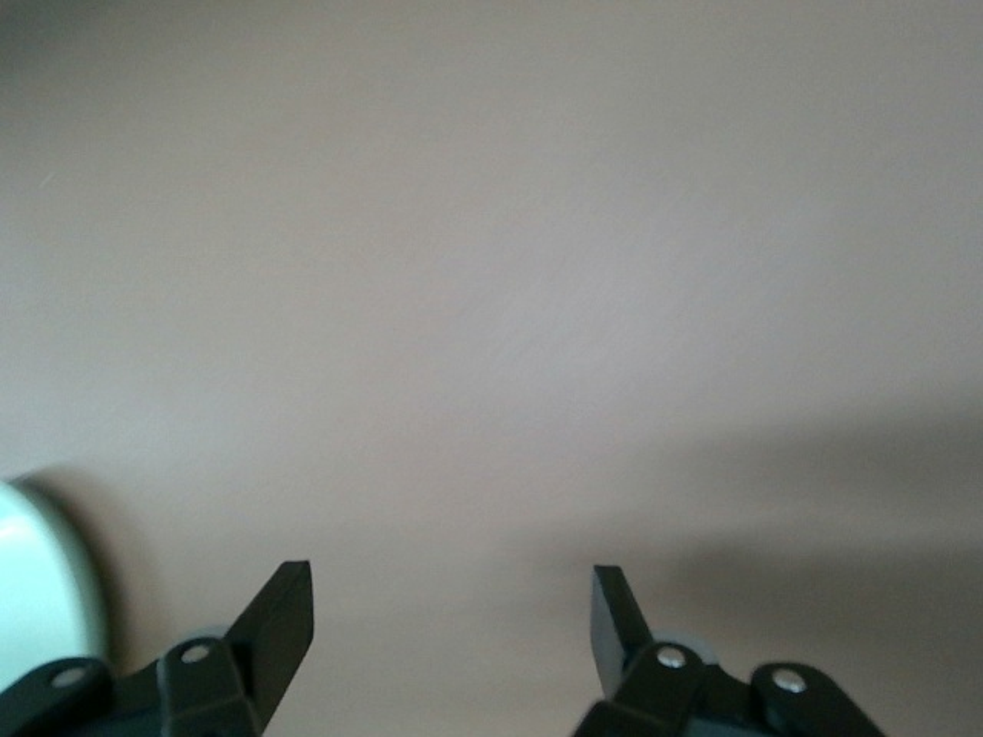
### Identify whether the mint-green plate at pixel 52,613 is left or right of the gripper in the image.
left

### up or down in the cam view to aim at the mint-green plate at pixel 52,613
down

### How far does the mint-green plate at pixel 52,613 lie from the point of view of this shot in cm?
37.3

